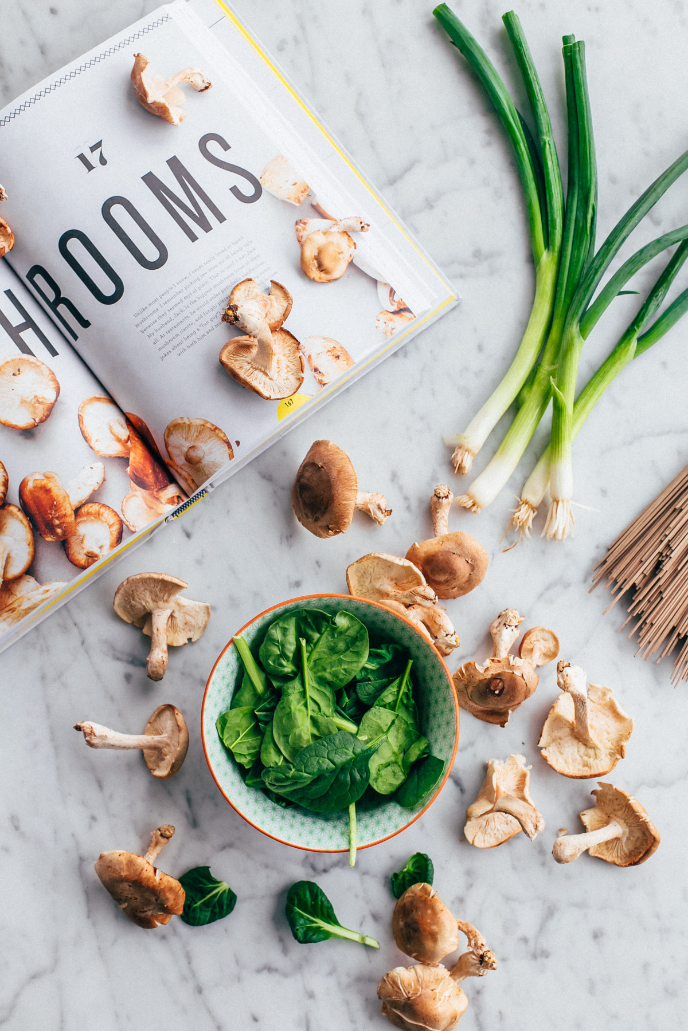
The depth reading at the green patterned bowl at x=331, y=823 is 0.48 meters.
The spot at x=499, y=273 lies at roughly 0.54 meters from the camera.
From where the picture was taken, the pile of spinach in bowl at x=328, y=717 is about 0.47 meters away.
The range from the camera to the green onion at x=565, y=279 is 0.53 meters.
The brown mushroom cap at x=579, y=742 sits 0.52 meters from the camera.
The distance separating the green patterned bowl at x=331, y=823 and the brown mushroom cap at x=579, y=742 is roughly 0.15 meters.
